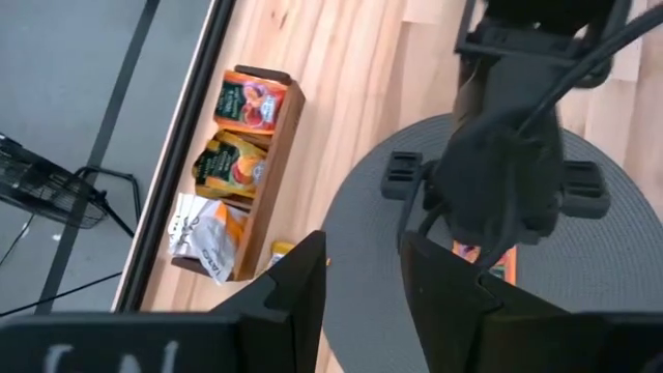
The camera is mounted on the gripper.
[request] From the tips of the fingers, how far forward along the approach axis is the brown wooden tray @ <271, 155> (millimetres)? No need to be exact.
[reply] 274
[request] Could you work out how far sideways the hand has to go to line up with the brown wooden tray @ <271, 155> (millimetres)? No need to be exact.
[reply] 82 to the left
